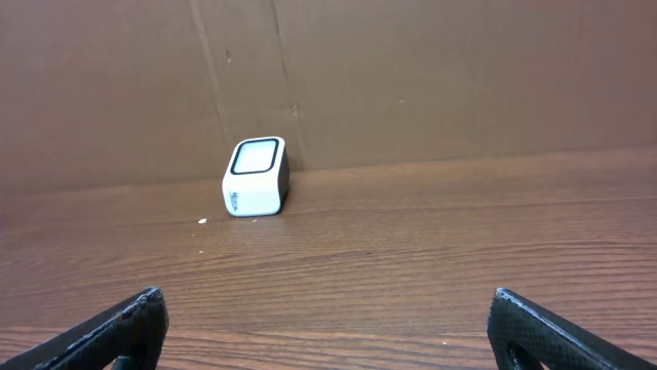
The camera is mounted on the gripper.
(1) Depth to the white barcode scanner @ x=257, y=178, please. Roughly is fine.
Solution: Approx. 0.50 meters
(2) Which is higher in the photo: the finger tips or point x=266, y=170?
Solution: Point x=266, y=170
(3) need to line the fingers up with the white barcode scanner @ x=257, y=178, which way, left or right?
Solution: Left
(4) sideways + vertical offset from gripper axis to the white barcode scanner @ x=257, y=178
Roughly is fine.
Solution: 0.11 meters left and 0.13 meters down
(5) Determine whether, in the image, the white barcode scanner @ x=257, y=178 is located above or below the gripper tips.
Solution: Above
